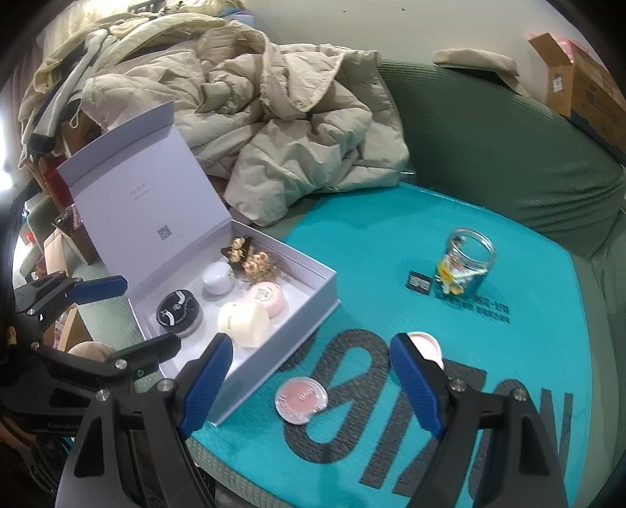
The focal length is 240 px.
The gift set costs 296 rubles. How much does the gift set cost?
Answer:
296 rubles
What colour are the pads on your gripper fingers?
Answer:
The pads on my gripper fingers are blue.
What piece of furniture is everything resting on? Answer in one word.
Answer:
Sofa
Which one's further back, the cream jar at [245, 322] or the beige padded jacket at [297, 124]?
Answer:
The beige padded jacket.
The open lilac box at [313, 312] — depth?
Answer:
27.1 cm.
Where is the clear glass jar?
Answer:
The glass jar is on the blue-green sheet, near its back edge.
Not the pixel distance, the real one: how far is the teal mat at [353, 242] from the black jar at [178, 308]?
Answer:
29.3 cm.
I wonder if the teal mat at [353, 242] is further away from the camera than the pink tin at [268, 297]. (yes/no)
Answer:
Yes.
